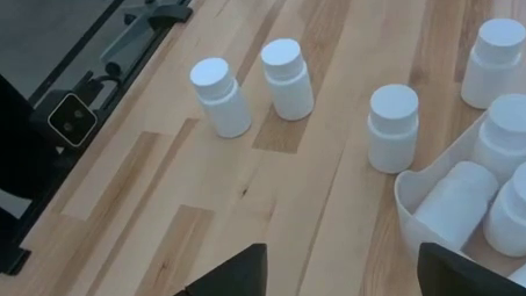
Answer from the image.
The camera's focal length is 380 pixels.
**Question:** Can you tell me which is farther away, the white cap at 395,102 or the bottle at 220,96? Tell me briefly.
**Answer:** The bottle is the more distant one.

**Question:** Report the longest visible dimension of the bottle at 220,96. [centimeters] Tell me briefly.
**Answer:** close to 7.7 centimetres

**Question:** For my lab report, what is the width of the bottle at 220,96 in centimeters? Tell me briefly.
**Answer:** 3.5 centimetres

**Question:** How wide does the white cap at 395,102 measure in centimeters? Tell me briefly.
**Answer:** About 3.4 centimetres.

